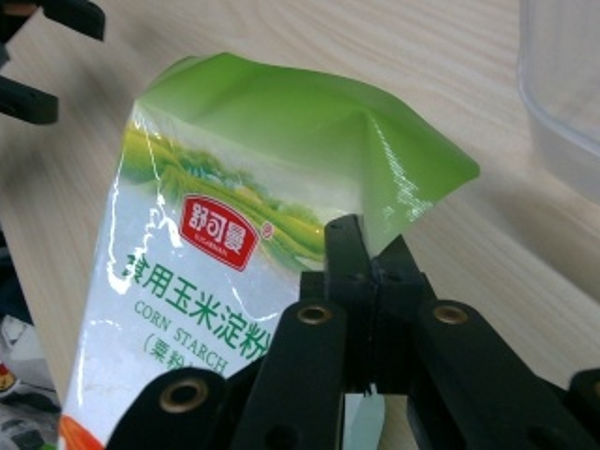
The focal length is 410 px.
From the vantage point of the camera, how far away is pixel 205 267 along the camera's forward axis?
5.74 inches

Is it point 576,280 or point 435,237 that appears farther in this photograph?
point 435,237

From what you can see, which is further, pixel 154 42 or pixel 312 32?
pixel 154 42

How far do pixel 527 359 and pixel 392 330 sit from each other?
10.0 centimetres

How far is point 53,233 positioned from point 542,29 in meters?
0.326

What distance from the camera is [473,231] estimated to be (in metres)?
0.171

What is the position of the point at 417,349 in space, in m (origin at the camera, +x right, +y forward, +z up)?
(0.021, 0.071, -0.022)

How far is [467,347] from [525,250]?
0.117 meters

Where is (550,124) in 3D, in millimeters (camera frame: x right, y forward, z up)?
(80, 125, 32)

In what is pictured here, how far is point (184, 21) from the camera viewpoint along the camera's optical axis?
1.065ft

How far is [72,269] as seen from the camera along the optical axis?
280 mm

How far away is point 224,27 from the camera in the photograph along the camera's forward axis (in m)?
0.299

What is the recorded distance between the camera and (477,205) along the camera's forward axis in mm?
174

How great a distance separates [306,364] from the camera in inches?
2.37

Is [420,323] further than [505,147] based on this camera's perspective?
No

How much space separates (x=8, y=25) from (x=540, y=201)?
0.337 meters

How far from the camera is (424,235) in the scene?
0.589ft

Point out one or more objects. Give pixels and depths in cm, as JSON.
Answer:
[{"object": "bag", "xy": [235, 216], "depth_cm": 14.0}]
